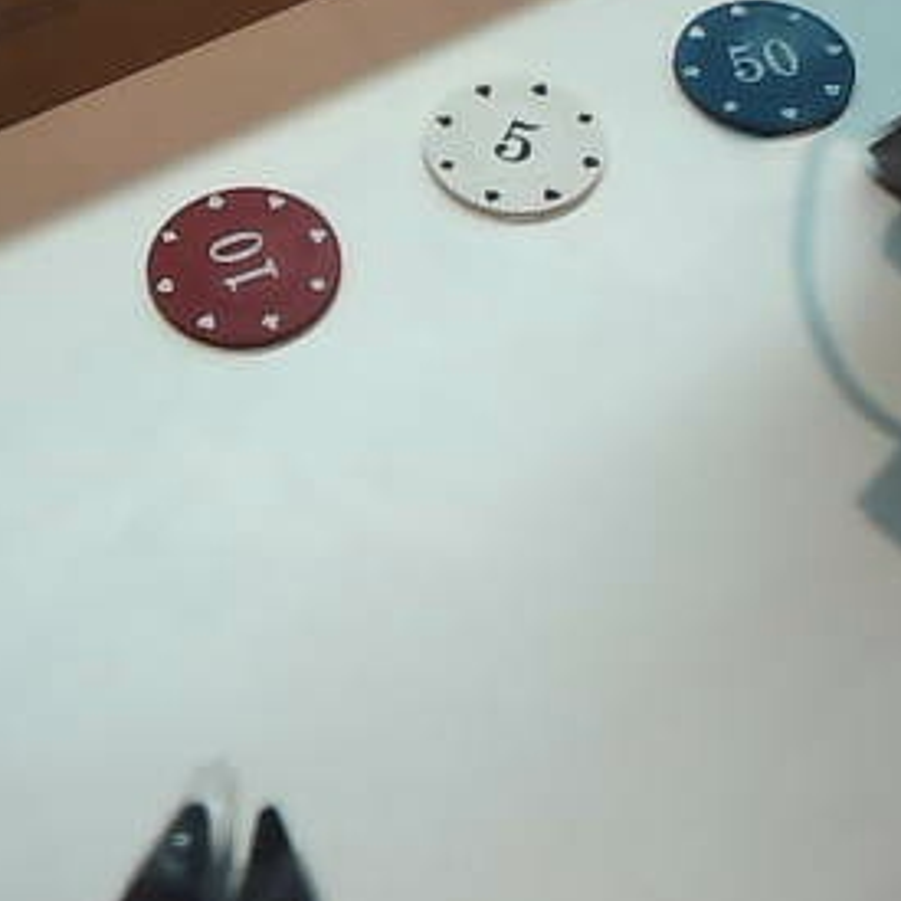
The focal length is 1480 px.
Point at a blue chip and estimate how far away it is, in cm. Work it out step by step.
Position in the image: (768, 70)
Edge pixels: (676, 67), (853, 67)
Apparent span = 853 - 676 = 177 px
Actual span ≈ 3.8 cm
Distance = focal length · actual span / apparent span = 1480 · 3.8 / 177 = 31.8 cm
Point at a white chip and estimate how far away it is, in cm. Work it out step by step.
Position in the image: (512, 145)
Edge pixels: (424, 145), (604, 145)
Apparent span = 604 - 424 = 180 px
Actual span ≈ 3.7 cm
Distance = focal length · actual span / apparent span = 1480 · 3.7 / 180 = 30.4 cm
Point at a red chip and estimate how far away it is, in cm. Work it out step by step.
Position in the image: (244, 267)
Edge pixels: (149, 267), (339, 267)
Apparent span = 339 - 149 = 190 px
Actual span ≈ 3.7 cm
Distance = focal length · actual span / apparent span = 1480 · 3.7 / 190 = 28.8 cm
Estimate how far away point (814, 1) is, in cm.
33.5
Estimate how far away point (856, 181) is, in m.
0.30
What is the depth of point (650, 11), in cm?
33.4
